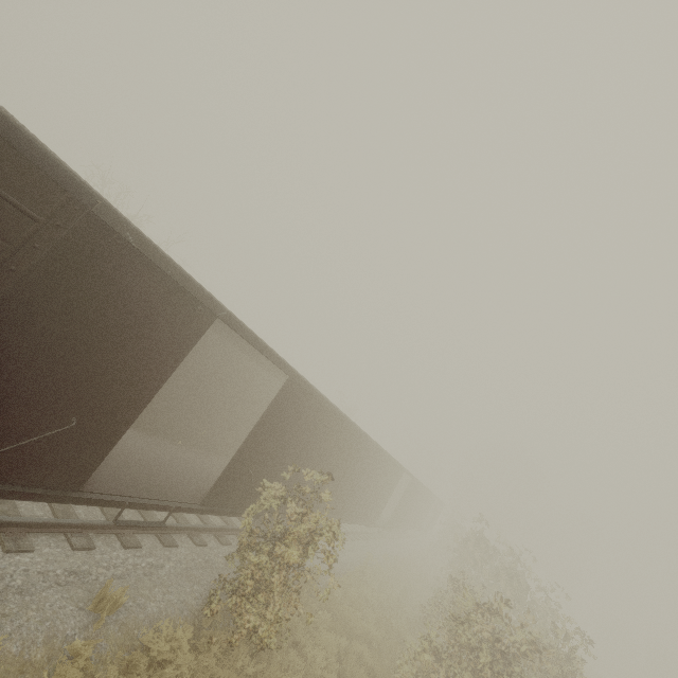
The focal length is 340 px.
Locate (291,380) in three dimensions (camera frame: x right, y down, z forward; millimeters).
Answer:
(-1154, 1024, 8297)

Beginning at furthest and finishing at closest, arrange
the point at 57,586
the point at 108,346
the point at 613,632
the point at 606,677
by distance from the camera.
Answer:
the point at 613,632 → the point at 606,677 → the point at 57,586 → the point at 108,346

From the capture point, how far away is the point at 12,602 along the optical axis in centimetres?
462

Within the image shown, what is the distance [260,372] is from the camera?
1229 centimetres

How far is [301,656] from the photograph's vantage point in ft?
25.0

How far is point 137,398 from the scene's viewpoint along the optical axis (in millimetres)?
5324

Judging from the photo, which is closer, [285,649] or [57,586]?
[57,586]

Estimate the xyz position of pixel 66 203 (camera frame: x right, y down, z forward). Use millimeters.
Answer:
(-3054, -1512, 3795)

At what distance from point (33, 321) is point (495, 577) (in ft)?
68.6

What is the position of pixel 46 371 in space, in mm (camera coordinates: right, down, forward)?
(-3666, 404, 4242)

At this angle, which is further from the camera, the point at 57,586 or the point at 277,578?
the point at 277,578

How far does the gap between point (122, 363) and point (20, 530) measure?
3412 millimetres

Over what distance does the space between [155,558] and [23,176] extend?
7.23 meters

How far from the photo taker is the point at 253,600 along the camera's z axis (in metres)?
6.52

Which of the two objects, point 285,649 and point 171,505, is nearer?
point 171,505

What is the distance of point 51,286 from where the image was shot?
397cm

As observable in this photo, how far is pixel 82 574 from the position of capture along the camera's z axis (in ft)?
18.6

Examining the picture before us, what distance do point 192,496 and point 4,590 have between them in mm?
3184

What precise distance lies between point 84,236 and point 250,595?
7046mm

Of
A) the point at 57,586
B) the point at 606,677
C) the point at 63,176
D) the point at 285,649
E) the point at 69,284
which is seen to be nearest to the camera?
the point at 63,176

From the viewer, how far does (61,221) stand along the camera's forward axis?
3.86 meters

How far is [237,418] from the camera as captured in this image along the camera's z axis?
40.3 ft
